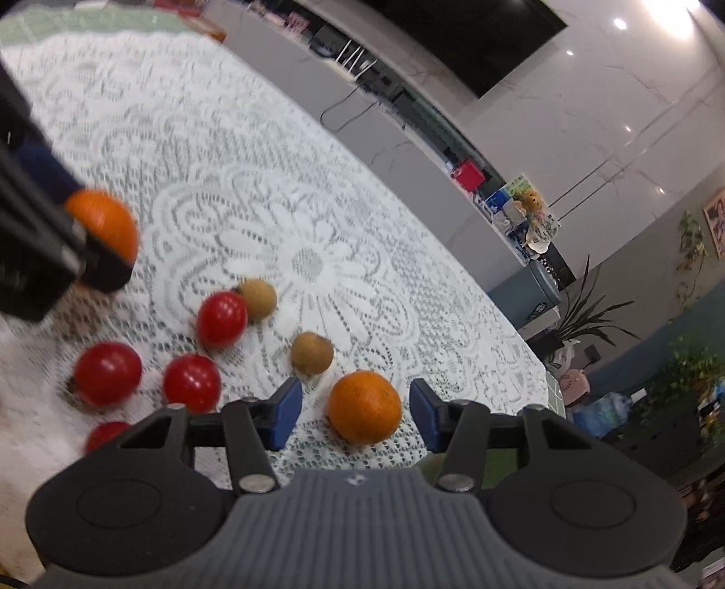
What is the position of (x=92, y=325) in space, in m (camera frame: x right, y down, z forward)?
(-0.135, 0.010, 0.134)

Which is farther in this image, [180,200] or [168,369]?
[180,200]

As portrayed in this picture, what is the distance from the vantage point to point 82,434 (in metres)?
0.105

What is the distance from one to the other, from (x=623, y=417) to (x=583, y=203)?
1.481 m

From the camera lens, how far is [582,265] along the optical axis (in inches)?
68.14

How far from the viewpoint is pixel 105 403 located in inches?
4.30

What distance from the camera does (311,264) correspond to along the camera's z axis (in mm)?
279

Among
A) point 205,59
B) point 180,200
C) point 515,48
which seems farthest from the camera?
point 515,48

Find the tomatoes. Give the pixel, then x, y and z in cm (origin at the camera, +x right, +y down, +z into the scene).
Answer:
[108, 372], at (-10.2, 2.7, 11.0)

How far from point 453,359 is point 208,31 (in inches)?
79.06

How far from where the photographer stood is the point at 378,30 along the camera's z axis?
139.2 cm

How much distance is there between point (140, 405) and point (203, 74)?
43.1cm

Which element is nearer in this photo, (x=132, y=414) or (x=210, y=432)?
(x=210, y=432)

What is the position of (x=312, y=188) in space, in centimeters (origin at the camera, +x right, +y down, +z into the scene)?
(-4.9, -12.8, 35.6)

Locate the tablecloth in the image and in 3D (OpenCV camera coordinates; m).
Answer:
[190, 150], at (-0.147, -0.137, 0.252)

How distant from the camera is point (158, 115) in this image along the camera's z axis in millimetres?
246

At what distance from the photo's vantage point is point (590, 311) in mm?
1707

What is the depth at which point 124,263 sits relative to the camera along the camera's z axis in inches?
4.57

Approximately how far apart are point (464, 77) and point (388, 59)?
432mm
